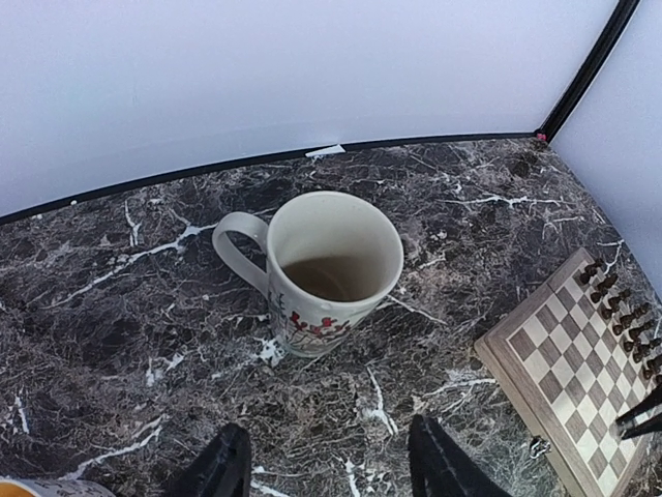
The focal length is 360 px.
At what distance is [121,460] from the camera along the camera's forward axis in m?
0.238

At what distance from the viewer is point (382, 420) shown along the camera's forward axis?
0.304 metres

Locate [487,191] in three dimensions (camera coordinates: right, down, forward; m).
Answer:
(0.263, -0.093, 0.518)

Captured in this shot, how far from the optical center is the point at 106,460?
0.769ft

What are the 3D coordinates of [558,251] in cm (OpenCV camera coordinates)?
(37.2, 0.2, 47.5)

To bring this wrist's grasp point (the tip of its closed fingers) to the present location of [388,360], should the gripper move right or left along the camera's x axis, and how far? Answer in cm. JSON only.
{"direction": "right", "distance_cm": 6.4}

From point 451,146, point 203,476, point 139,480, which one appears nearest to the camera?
point 203,476

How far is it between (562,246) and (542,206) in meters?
0.083

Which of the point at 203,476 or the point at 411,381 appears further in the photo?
the point at 411,381

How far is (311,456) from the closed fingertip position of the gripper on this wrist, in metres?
0.223

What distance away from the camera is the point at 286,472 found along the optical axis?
0.264 meters

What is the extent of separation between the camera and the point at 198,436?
0.877 ft

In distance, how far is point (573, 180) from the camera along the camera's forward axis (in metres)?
0.608

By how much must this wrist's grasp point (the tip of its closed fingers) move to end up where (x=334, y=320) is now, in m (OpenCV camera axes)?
(0.006, -0.008, 0.138)

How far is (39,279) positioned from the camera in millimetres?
310

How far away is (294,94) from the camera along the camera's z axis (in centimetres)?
42.3

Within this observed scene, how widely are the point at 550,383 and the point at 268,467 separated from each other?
0.310 m

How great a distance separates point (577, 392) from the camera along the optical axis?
0.317 m

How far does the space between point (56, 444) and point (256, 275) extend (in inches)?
10.01

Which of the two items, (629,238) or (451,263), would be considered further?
(629,238)

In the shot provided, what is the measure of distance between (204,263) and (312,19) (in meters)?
0.296

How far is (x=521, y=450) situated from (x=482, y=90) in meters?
0.555

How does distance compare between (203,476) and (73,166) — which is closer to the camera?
(203,476)

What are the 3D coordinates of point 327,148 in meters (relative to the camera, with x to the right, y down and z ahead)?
(0.008, -0.147, 0.506)

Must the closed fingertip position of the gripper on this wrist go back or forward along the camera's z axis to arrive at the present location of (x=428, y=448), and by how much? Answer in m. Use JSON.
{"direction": "back", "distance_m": 0.021}

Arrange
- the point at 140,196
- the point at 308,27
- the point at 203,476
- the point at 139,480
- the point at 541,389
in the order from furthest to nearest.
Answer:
1. the point at 140,196
2. the point at 308,27
3. the point at 541,389
4. the point at 139,480
5. the point at 203,476

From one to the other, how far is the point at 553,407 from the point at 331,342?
26.6cm
